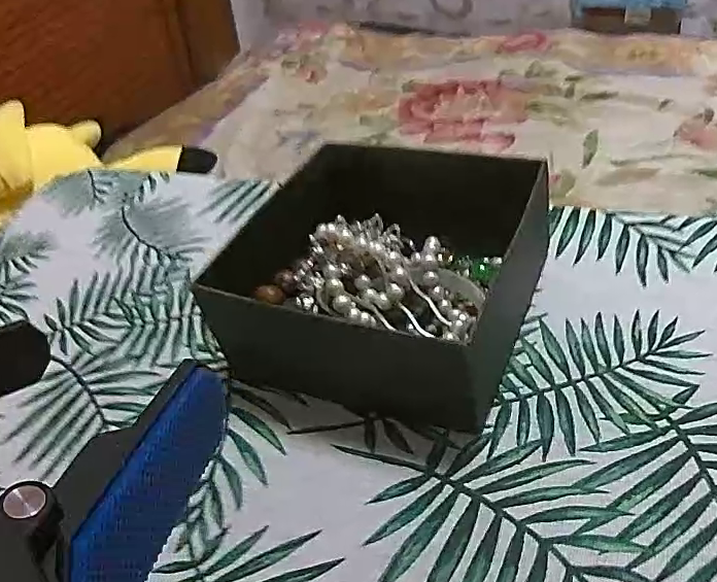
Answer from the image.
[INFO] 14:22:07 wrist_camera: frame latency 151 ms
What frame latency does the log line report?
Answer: 151 ms
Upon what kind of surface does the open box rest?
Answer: A white cloth with green leaf print
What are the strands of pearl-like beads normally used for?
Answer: They are normally worn as jewellery for personal adornment.
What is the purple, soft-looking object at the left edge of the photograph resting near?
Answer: It is yellow, not purple; it is near the bed.
Which is closer: the box at [360, 352], the spot at [140, 278]?
Answer: The nearer one is the box at [360, 352].
Based on this photo, what's the distance between the box at [360, 352] and the spot at [543, 450]?
Answer: About 0.08 m apart.
